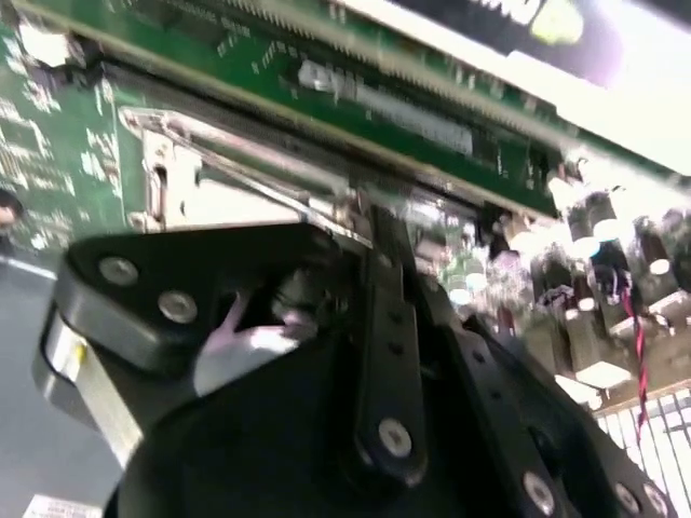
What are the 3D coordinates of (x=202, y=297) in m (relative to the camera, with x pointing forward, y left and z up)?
(0.078, 0.026, -0.007)

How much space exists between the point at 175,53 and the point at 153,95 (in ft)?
0.160

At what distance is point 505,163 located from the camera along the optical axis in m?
0.114

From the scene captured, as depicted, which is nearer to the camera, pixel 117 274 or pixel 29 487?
pixel 117 274

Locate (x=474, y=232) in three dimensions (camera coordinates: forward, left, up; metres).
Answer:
(0.152, -0.046, 0.009)

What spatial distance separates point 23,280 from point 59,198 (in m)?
0.066

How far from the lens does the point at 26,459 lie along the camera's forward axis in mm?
181

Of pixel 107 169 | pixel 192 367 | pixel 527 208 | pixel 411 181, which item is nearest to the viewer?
pixel 192 367

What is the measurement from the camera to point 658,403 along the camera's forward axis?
157mm

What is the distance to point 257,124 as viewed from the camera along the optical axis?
13.6 centimetres

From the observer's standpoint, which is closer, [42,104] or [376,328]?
[376,328]

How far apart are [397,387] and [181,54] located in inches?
3.31

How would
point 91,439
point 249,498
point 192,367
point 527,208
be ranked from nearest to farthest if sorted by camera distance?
point 249,498 < point 192,367 < point 527,208 < point 91,439

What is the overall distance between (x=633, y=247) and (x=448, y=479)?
4.98 inches

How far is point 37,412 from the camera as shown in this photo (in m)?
0.191

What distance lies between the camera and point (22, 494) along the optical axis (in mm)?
174

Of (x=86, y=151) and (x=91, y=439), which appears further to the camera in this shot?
(x=91, y=439)

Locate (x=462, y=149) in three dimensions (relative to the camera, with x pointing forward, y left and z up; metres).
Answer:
(0.110, -0.031, 0.028)

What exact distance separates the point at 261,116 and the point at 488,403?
0.106 metres

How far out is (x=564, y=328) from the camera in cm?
18.7

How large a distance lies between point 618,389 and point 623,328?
0.026 meters

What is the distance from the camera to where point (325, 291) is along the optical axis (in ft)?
0.363

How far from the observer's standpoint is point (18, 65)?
5.46 inches
